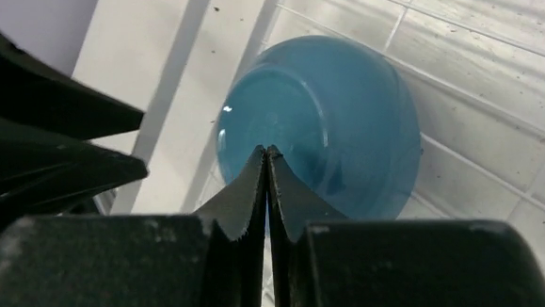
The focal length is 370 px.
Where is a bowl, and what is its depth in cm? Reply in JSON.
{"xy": [348, 124], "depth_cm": 14.8}
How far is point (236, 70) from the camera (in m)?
0.320
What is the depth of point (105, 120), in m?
0.217
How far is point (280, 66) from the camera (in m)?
0.167
